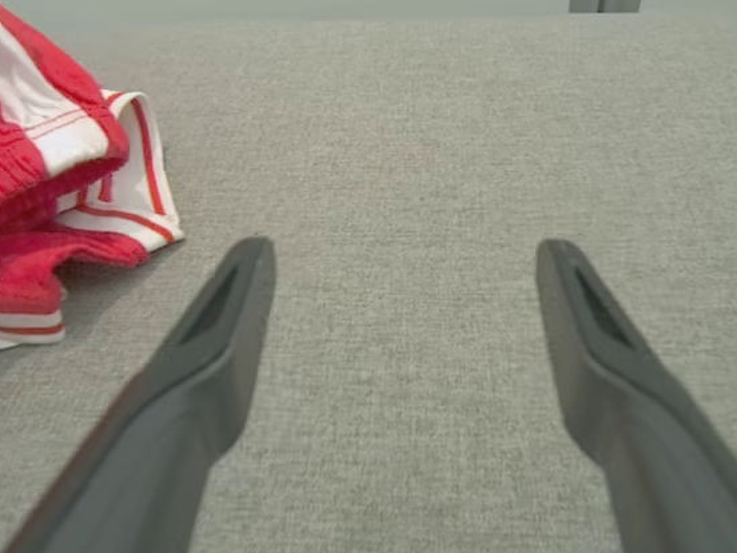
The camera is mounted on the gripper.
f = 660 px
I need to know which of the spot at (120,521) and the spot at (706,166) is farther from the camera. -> The spot at (706,166)
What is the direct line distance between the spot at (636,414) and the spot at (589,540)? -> ~107 millimetres
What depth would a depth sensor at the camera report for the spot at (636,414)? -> ~74 millimetres
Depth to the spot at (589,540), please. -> ~165 millimetres
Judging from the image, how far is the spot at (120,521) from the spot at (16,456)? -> ~151 millimetres
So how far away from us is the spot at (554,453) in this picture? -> ~180 millimetres
